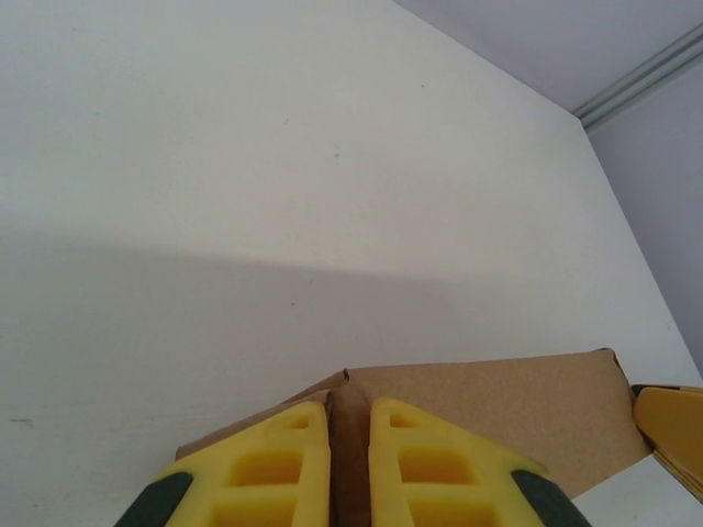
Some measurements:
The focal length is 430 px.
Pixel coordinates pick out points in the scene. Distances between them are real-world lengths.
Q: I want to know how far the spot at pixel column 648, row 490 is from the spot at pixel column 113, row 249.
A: 389 mm
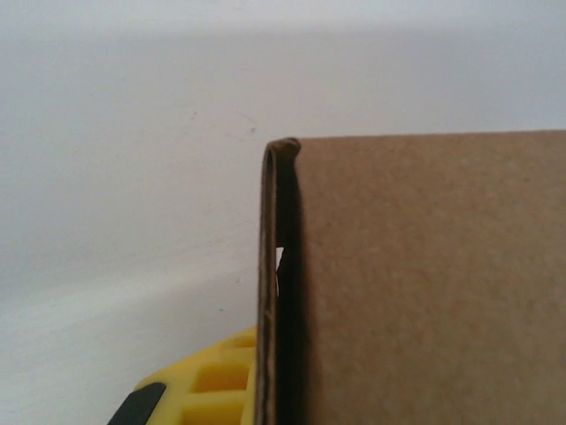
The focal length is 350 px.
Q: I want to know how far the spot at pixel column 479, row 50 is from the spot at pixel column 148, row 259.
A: 347 mm
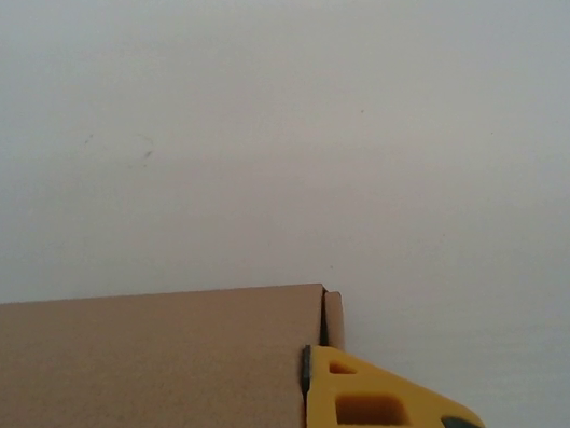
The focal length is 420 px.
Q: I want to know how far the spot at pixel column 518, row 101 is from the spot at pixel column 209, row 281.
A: 176 mm
